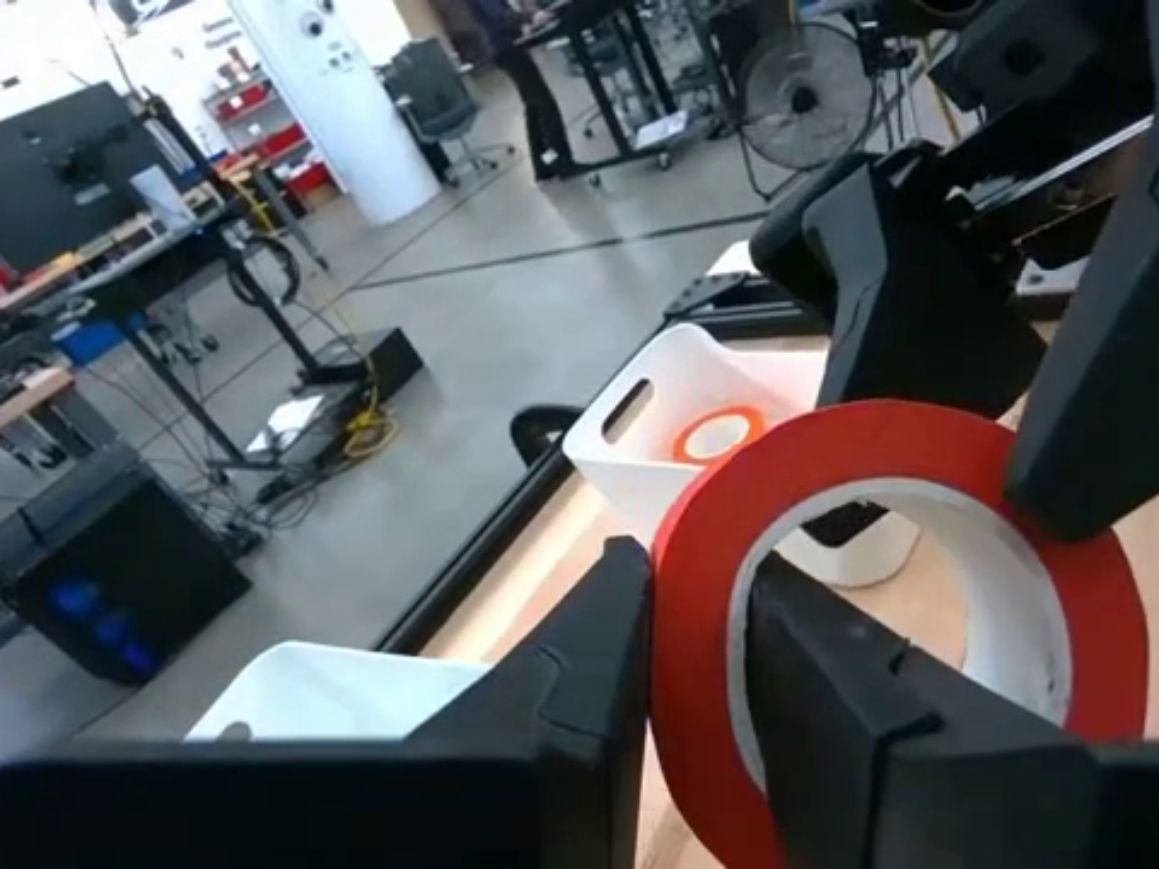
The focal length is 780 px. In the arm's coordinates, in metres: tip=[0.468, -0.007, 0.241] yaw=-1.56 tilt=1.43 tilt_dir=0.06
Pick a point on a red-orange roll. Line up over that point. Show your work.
Red-orange roll: pixel (694, 633)
Going straight down, the gripper lands at: (694, 578)
Error right in the picture ≈ 0.000 m
Error up in the picture ≈ -0.015 m
Picture right, in the arm's axes = (cos(yaw), sin(yaw)) = (cos(-1.56), sin(-1.56)) = (0.011, -1.000)
Picture up, in the arm's axes = (-sin(yaw), cos(yaw)) = (1.000, 0.011)
Move = error right · picture right + error up · picture up = 0.000 · (0.011, -1.000) + (-0.015) · (1.000, 0.011) = (-0.015, 0.000) m
Target = tip + move = (0.468, -0.007) + (-0.015, 0.000) = (0.453, -0.007) m
Distance to move = √((-0.015)² + 0.000²) = 0.015 m
Lined up already (within 0.02 m)? 0.015 < 0.02, so yes
